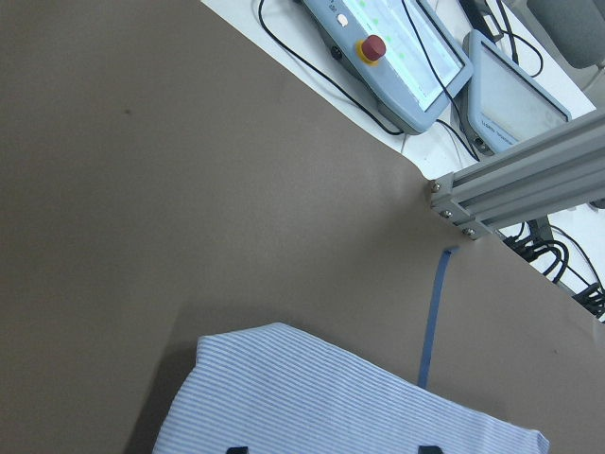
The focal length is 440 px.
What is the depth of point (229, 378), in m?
0.251
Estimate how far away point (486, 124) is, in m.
0.667
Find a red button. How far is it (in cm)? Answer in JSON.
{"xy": [372, 47], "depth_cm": 52.2}
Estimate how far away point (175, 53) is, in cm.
29.7
